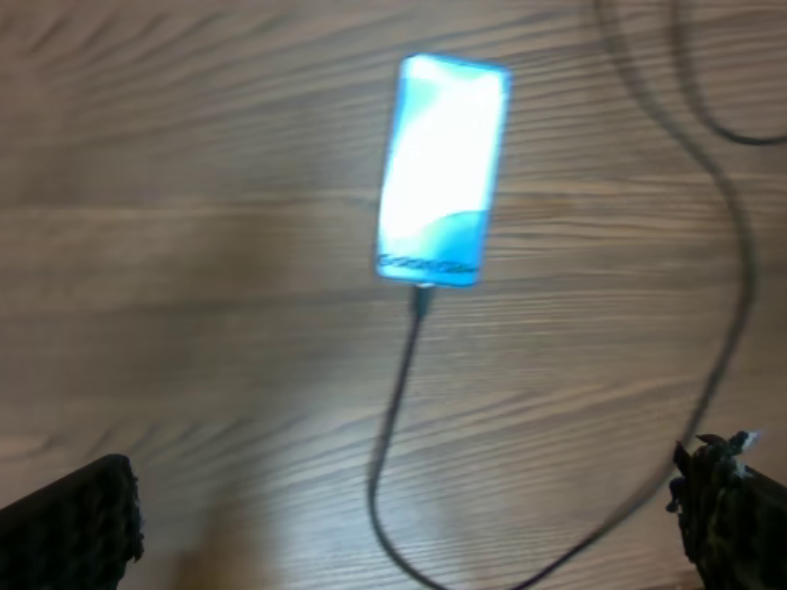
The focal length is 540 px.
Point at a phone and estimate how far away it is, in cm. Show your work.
Location: (453, 90)
Edges: (423, 284), (458, 59)
Apparent size = √((458 - 423)² + (284 - 59)²) = 228 px
Physical size ≈ 15.9 cm
Distance from the camera = focal length · physical size / apparent size = 540 · 15.9 / 228 = 37.7 cm
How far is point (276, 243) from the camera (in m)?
0.381
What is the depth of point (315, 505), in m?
0.418
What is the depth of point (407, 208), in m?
0.381
